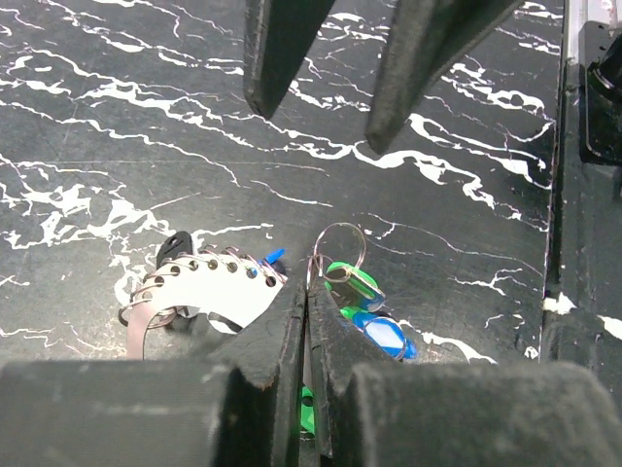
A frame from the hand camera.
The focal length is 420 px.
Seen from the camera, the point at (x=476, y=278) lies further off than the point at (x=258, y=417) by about 7.4 inches.
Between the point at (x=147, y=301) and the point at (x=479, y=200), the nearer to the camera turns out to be the point at (x=147, y=301).
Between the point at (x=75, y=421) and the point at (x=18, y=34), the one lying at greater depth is the point at (x=18, y=34).
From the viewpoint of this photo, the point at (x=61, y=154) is 10.6 inches away.
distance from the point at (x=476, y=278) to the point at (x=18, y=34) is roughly 15.6 inches
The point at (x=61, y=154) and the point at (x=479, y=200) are 10.6 inches apart.
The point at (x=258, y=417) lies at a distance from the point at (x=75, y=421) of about 0.8 inches.
